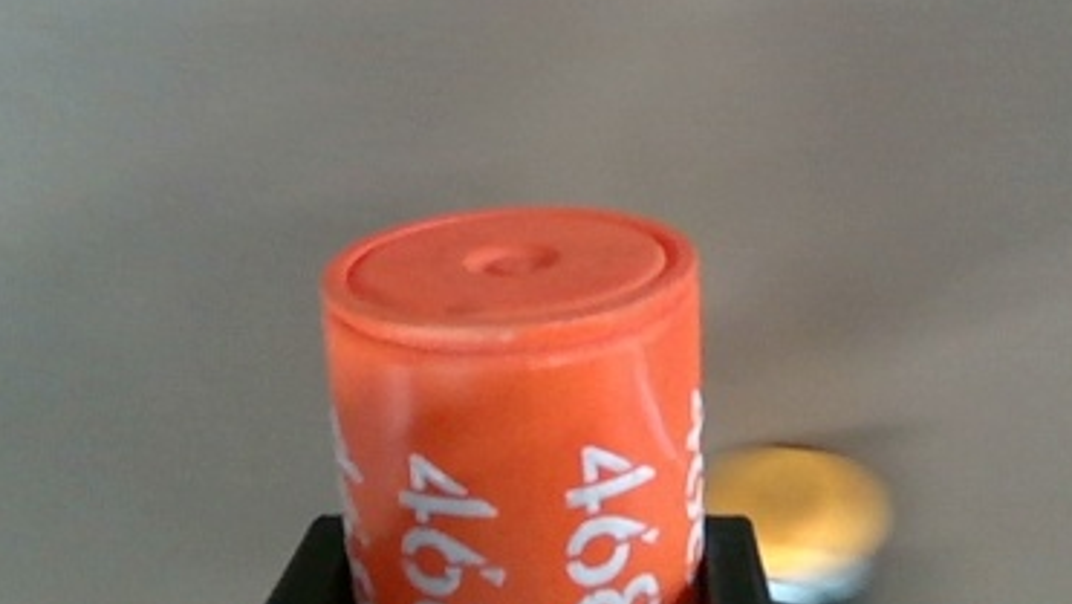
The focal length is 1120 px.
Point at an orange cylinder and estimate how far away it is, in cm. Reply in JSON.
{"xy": [509, 348], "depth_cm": 11.4}
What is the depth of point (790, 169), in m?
0.240
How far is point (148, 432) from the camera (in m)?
0.263
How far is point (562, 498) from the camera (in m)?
0.118
